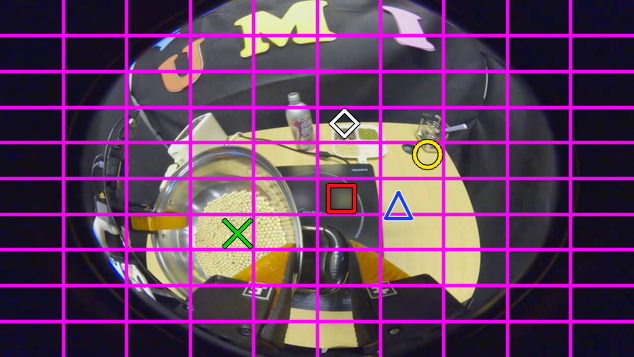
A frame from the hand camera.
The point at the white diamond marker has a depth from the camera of 22in.
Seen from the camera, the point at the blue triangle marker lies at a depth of 13in.
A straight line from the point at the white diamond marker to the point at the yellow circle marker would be 13in long.
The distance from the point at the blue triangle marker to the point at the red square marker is 5in.
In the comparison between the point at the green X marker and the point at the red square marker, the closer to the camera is the point at the green X marker.
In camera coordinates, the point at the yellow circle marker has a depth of 16in.
